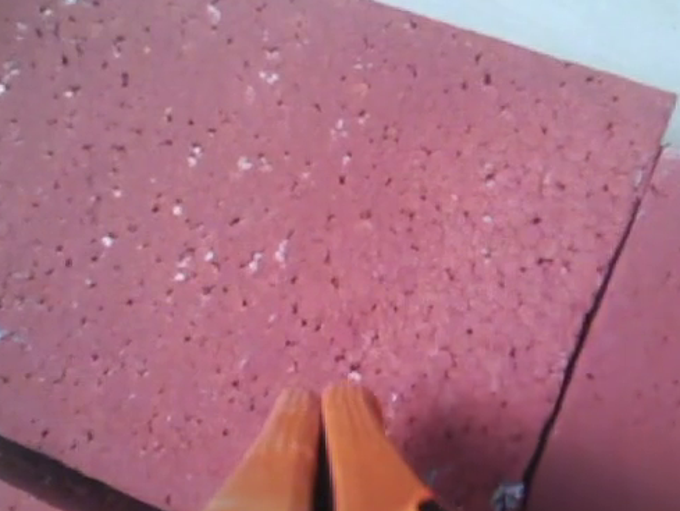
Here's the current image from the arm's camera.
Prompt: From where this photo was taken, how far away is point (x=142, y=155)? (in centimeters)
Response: roughly 15.4 cm

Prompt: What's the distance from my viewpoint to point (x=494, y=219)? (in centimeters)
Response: roughly 14.2 cm

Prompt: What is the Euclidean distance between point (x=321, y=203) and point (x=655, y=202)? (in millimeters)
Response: roughly 67 mm

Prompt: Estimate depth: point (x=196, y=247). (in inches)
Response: roughly 6.0 in

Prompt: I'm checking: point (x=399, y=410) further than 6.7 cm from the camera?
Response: yes

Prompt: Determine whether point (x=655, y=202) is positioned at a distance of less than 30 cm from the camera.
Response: yes

